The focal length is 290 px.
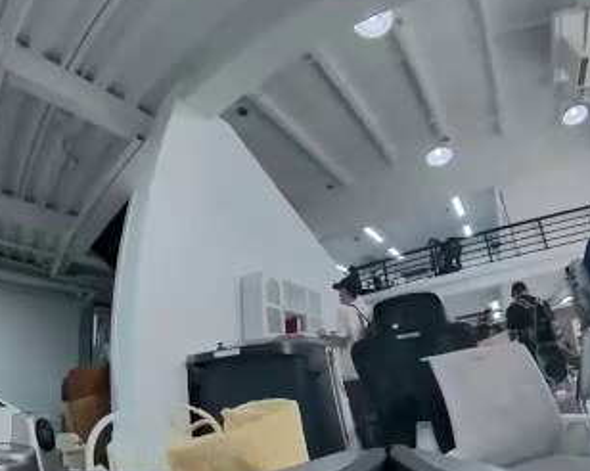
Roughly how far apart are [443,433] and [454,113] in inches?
245.37

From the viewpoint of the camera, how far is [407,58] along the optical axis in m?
4.581

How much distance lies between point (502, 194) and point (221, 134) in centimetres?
538.6

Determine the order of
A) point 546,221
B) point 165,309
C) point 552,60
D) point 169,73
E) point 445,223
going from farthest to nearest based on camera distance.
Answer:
point 445,223 > point 546,221 > point 552,60 > point 169,73 > point 165,309

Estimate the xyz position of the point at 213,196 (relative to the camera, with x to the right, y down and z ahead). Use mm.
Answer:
(-763, -374, 2876)

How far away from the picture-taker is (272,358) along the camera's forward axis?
1.070m

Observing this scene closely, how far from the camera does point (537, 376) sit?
0.698 metres

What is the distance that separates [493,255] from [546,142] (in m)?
2.852

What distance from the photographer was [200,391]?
1.137 meters

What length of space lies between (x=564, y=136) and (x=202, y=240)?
7016 mm

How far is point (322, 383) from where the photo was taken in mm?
1087

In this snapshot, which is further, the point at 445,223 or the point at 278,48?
the point at 445,223

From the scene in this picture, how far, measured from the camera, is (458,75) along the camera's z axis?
467.0 centimetres

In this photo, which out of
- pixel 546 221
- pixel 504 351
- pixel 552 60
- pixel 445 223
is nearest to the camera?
pixel 504 351

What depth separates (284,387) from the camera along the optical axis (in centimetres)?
101.5

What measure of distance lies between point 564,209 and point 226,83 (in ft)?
20.401

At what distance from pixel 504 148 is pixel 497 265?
2718 mm

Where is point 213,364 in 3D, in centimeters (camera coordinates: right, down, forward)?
(-35.1, 50.0, 112.6)

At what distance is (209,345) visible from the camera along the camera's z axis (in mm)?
2227

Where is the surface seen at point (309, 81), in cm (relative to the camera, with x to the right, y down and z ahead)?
(14.8, -286.7, 541.6)

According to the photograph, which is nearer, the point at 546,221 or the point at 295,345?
the point at 295,345

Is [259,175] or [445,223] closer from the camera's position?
[259,175]

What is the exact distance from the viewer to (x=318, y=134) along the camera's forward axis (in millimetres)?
6262
